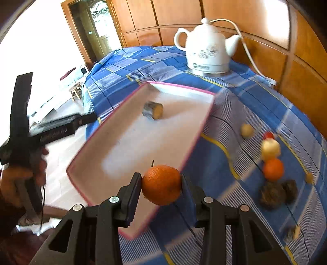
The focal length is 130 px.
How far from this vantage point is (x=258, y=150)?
18.2 centimetres

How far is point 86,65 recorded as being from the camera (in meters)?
1.585

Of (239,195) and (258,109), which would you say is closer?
(239,195)

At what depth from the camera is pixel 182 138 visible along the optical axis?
0.220 metres

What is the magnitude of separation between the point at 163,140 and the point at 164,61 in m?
0.378

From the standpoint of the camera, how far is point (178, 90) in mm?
282

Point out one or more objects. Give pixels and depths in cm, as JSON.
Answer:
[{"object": "tray", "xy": [130, 95], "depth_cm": 28.9}]

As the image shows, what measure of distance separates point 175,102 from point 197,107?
0.170 ft

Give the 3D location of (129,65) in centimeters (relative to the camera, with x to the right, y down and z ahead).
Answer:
(-15.3, -38.2, 52.6)

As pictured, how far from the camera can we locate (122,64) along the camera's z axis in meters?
0.581

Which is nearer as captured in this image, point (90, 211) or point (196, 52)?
point (90, 211)

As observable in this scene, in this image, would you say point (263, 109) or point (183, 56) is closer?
point (263, 109)

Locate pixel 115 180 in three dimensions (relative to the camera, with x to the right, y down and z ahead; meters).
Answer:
(-0.078, 0.064, 0.197)

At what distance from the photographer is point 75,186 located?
0.173 metres

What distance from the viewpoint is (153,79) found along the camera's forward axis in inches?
14.59

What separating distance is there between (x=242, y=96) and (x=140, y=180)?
30.7cm

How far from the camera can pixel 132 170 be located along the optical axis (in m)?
0.203

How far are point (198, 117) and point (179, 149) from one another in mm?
81
